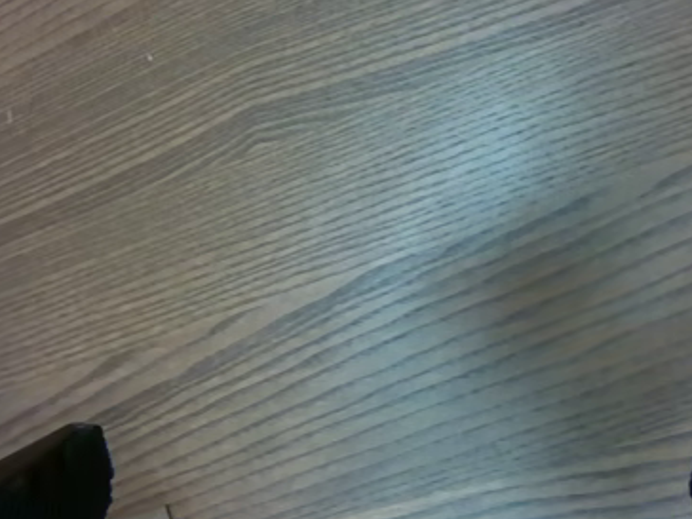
Give the depth of the point at (512, 316) relative to the camera. [cm] Round it.
30 centimeters or so.

Give me the direct distance from the point at (512, 316) to the point at (73, 377). [cm] Round it.
~25 centimeters

Estimate the distance that separates the point at (510, 348) and the point at (88, 331). [cm] Round it.
Best guess: 23 centimeters.

What's the camera depth reading for the point at (88, 331)? [cm] Round it.
That's 36 centimeters.

How far into the scene is the point at (253, 94), counting from the camera? [cm] Round it.
Close to 33 centimeters.

How far off is the point at (624, 162) from whoever took this picture? [cm] Round it.
Around 28 centimeters.

The point at (605, 33) is how far from the camera? [cm] Round it.
Close to 28 centimeters.

